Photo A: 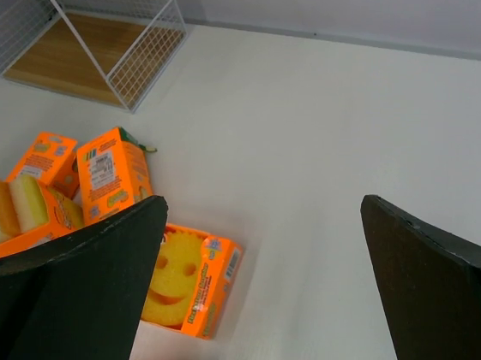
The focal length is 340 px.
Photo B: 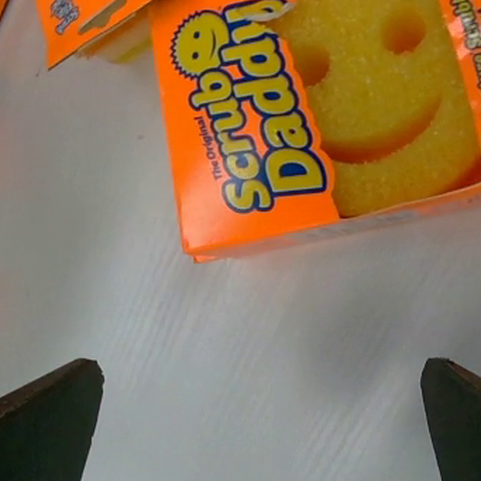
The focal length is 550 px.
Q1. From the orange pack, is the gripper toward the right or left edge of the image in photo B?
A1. Left

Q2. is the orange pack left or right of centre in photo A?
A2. Left

